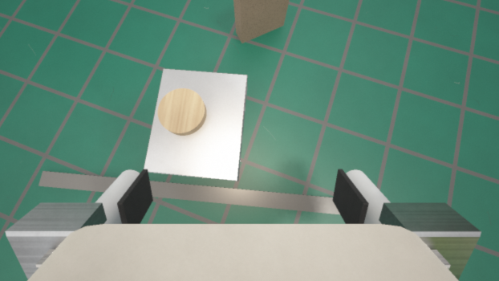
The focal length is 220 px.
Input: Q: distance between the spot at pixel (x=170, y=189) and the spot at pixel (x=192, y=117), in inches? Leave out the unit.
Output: 2.2
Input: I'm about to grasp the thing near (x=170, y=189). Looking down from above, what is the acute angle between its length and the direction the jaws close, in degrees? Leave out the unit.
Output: 5
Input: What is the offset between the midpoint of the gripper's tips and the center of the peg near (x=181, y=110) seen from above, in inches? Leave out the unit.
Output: 2.4
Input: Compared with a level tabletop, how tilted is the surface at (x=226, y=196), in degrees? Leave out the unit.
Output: 0
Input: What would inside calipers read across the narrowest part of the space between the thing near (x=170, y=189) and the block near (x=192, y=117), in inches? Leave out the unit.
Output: 0.2
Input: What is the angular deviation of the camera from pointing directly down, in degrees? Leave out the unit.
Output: 10
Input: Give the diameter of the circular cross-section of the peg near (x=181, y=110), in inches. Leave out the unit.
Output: 1.2
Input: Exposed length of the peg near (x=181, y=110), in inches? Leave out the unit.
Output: 0.3
